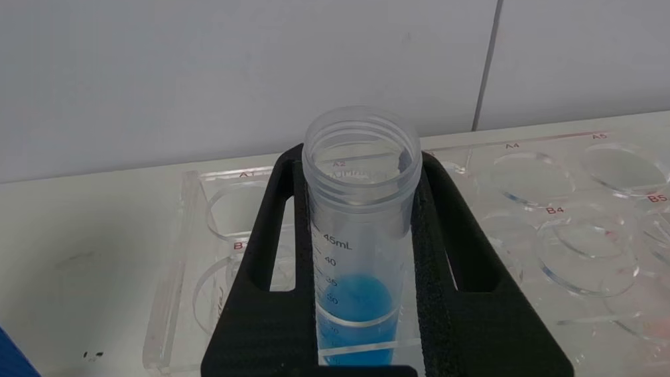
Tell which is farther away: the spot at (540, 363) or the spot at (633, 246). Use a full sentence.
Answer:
For the spot at (540, 363) versus the spot at (633, 246), the deeper object is the spot at (633, 246).
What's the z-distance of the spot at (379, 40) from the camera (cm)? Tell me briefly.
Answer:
The spot at (379, 40) is at a depth of 25.8 centimeters.
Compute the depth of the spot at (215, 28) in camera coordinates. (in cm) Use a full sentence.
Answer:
In camera coordinates, the spot at (215, 28) has a depth of 24.1 centimeters.
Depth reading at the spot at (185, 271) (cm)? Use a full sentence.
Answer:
Judging by eye, the spot at (185, 271) is 23.9 centimeters from the camera.
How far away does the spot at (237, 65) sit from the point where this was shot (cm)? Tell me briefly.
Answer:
The camera depth at the spot at (237, 65) is 25.9 centimeters.
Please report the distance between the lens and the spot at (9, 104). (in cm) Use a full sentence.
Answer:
Looking through the camera, the spot at (9, 104) is about 25.7 centimeters away.
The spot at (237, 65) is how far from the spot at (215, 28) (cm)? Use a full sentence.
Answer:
The spot at (215, 28) and the spot at (237, 65) sit about 2.6 centimeters from each other.
